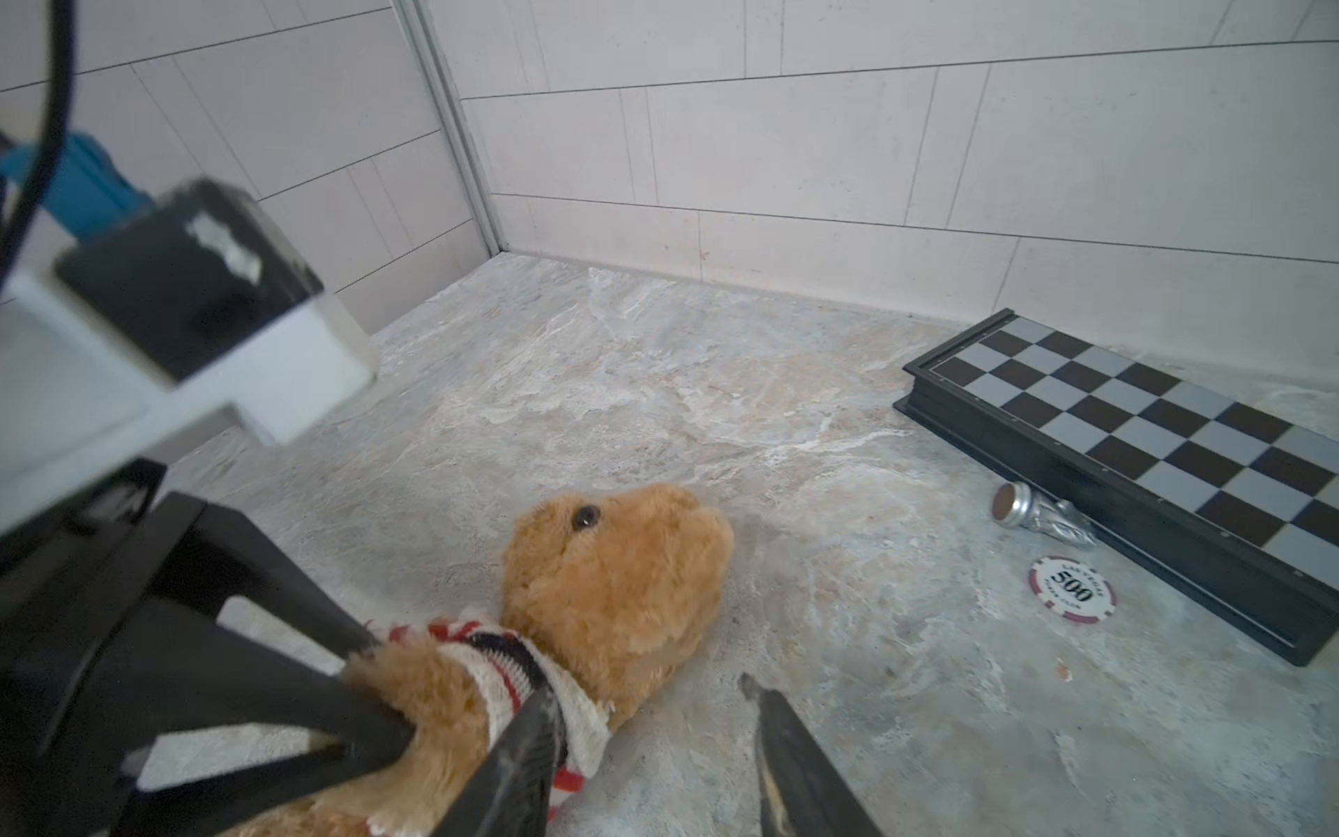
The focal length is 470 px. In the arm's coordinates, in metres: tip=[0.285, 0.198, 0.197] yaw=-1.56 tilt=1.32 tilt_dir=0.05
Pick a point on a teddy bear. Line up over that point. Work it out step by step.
Teddy bear: pixel (616, 565)
Going straight down, the gripper lands: below the picture
Offset right in the picture ≈ -0.023 m
Offset up in the picture ≈ 0.089 m
Picture right, in the arm's axes = (cos(yaw), sin(yaw)) = (cos(-1.56), sin(-1.56)) = (0.011, -1.000)
Picture up, in the arm's axes = (-sin(yaw), cos(yaw)) = (1.000, 0.011)
Move = offset right × picture right + offset up × picture up = -0.023 × (0.011, -1.000) + 0.089 × (1.000, 0.011) = (0.089, 0.024) m
Target = tip + move = (0.285, 0.198) + (0.089, 0.024) = (0.374, 0.222) m
Distance to move = √(0.089² + 0.024²) = 0.092 m
Lined up before the move (within 0.02 m)? 0.092 ≥ 0.02, so no
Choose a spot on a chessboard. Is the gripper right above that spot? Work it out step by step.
Chessboard: pixel (1174, 463)
Going straight down, the gripper lands: below the picture
Offset right in the picture ≈ 0.306 m
Offset up in the picture ≈ 0.168 m
Picture right, in the arm's axes = (cos(yaw), sin(yaw)) = (cos(-1.56), sin(-1.56)) = (0.011, -1.000)
Picture up, in the arm's axes = (-sin(yaw), cos(yaw)) = (1.000, 0.011)
Move = offset right × picture right + offset up × picture up = 0.306 × (0.011, -1.000) + 0.168 × (1.000, 0.011) = (0.171, -0.304) m
Target = tip + move = (0.285, 0.198) + (0.171, -0.304) = (0.456, -0.106) m
Distance to move = √(0.171² + (-0.304)²) = 0.349 m
Lined up (within 0.02 m)? 0.349 ≥ 0.02, so no
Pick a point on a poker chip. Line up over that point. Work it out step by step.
Poker chip: pixel (1071, 588)
Going straight down, the gripper lands: below the picture
Offset right in the picture ≈ 0.231 m
Offset up in the picture ≈ 0.118 m
Picture right, in the arm's axes = (cos(yaw), sin(yaw)) = (cos(-1.56), sin(-1.56)) = (0.011, -1.000)
Picture up, in the arm's axes = (-sin(yaw), cos(yaw)) = (1.000, 0.011)
Move = offset right × picture right + offset up × picture up = 0.231 × (0.011, -1.000) + 0.118 × (1.000, 0.011) = (0.121, -0.230) m
Target = tip + move = (0.285, 0.198) + (0.121, -0.230) = (0.406, -0.032) m
Distance to move = √(0.121² + (-0.230)²) = 0.260 m
Lined up before the move (within 0.02 m)? 0.260 ≥ 0.02, so no
